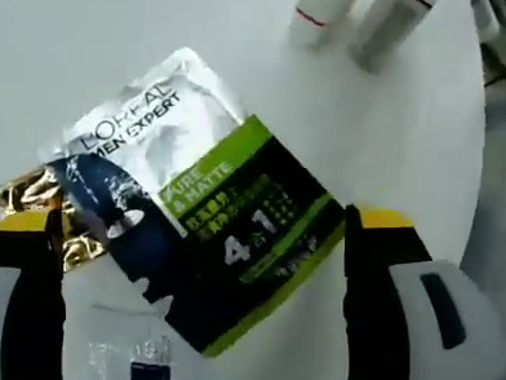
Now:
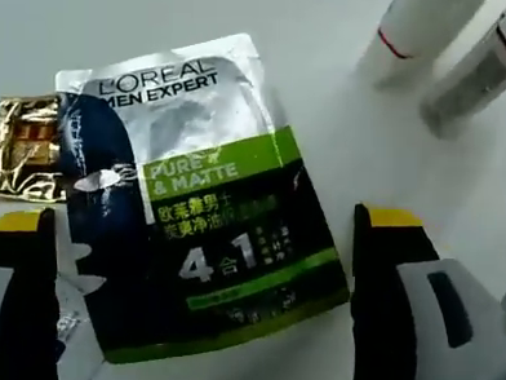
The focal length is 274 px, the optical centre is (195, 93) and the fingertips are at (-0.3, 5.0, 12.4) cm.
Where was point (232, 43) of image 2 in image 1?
[178, 59]
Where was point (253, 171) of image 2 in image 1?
[242, 161]
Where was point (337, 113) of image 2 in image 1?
[284, 85]
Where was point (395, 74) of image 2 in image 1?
[321, 35]
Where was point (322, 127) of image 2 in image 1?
[277, 100]
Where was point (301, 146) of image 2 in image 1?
[268, 126]
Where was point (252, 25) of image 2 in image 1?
[180, 26]
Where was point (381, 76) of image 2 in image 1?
[310, 41]
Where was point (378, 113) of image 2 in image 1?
[316, 70]
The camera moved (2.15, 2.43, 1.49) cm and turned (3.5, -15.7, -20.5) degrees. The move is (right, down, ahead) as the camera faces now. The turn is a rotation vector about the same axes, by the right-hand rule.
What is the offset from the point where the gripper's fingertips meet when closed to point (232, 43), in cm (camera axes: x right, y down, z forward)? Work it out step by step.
Same point in image 1: (178, 59)
Lens distortion: small
Corrected for the turn = (178, 59) rotated by (-3.5, 15.7, 20.5) degrees = (263, 85)
Shift in y = 85 − 43 = 42 px
Pixels from centre = 85 − 93 = -8 px
Depth = (focal length × move down − pixels from centre × move ahead) / shift = (274 × 2.43 − (-8) × 1.49) / 42 = (665.82 − (-11.92)) / 42 = 677.74 / 42 = 16.1 cm
Right of the camera = (x − centre x) × depth / focal length = (232 − 195) × 16.1 / 274 = 2.2 cm
Down from the camera = (y − centre y) × depth / focal length = (43 − 93) × 16.1 / 274 = -2.9 cm
Offset = (right, down, depth) − fingertips = (2.2, -2.9, 16.1) − (-0.3, 5.0, 12.4) = (2.5, -7.9, 3.7) cm
Is that point where the fingertips would close? no
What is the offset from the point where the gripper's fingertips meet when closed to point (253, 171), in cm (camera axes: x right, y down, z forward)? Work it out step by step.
Same point in image 1: (242, 161)
Lens distortion: small
Corrected for the turn = (242, 161) rotated by (-3.5, 15.7, 20.5) degrees = (291, 212)
Shift in y = 212 − 171 = 41 px
Pixels from centre = 212 − 93 = 119 px
Depth = (focal length × move down − pixels from centre × move ahead) / shift = (274 × 2.43 − 119 × 1.49) / 41 = (665.82 − 177.31) / 41 = 488.51 / 41 = 11.9 cm
Right of the camera = (x − centre x) × depth / focal length = (253 − 195) × 11.9 / 274 = 2.5 cm
Down from the camera = (y − centre y) × depth / focal length = (171 − 93) × 11.9 / 274 = 3.4 cm
Offset = (right, down, depth) − fingertips = (2.5, 3.4, 11.9) − (-0.3, 5.0, 12.4) = (2.8, -1.6, -0.5) cm
Is that point where the fingertips would close? maybe
